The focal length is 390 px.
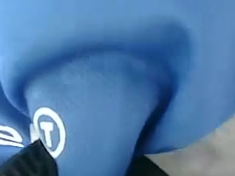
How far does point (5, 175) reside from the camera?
0.108m

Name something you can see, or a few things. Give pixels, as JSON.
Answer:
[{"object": "blue shirt", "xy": [112, 48]}]

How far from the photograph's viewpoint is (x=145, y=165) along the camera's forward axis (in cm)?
11.9

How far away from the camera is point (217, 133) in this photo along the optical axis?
0.502ft

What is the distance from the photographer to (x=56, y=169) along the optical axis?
0.120 m
